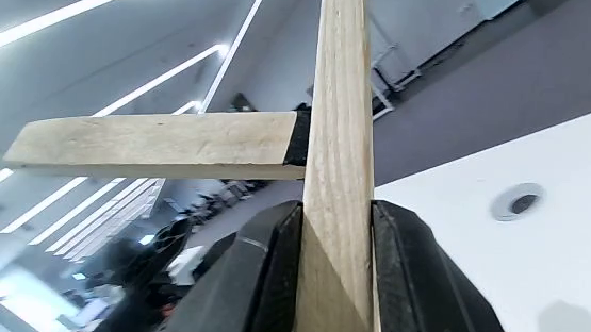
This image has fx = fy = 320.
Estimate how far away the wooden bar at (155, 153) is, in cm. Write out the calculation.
Physical size ≈ 2.7 cm
Opposite edges: (155, 115), (155, 177)
Size in pixels = 177 − 115 = 62 px
Depth = focal length × physical size / size in pixels = 320 × 2.7 / 62 = 13.9 cm
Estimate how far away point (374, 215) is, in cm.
8.9
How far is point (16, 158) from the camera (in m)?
0.134
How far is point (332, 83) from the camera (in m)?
0.118
